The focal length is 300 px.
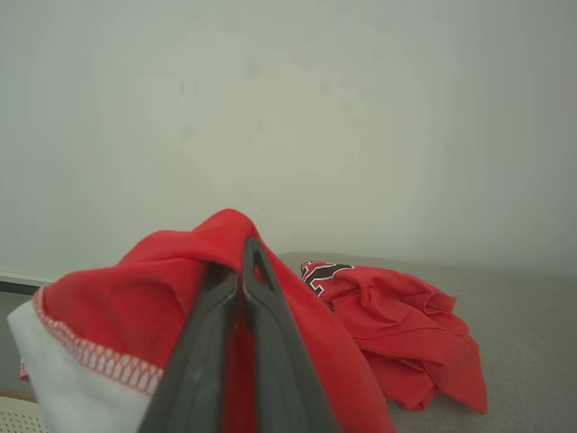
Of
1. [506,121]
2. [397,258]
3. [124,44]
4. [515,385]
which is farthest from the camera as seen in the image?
[397,258]

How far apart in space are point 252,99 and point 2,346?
79.7 centimetres

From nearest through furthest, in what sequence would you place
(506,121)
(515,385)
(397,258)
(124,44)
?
(515,385), (124,44), (506,121), (397,258)

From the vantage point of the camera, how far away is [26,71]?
510 millimetres

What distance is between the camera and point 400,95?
58.1 cm

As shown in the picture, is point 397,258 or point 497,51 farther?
point 397,258

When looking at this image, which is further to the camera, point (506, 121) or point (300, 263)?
point (506, 121)

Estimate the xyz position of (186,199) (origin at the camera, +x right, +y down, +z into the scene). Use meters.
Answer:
(-0.229, -0.039, 0.632)

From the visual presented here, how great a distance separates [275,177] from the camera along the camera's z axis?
0.63 meters

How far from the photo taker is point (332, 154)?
617mm

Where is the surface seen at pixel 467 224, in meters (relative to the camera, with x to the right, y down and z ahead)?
(0.402, 0.019, 0.697)

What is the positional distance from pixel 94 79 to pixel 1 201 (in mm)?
390

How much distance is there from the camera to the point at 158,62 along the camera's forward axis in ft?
1.74

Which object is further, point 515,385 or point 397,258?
point 397,258

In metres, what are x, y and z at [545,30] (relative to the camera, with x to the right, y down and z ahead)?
(0.449, -0.325, 0.552)

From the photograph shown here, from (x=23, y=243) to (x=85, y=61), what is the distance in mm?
478

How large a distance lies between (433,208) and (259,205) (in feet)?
1.26

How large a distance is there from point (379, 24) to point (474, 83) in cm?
20.9

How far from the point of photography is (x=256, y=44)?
0.53 meters

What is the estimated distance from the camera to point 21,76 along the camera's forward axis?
511 millimetres

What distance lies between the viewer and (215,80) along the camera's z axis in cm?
54.9

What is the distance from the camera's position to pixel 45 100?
532mm

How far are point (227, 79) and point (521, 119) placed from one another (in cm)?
57.2
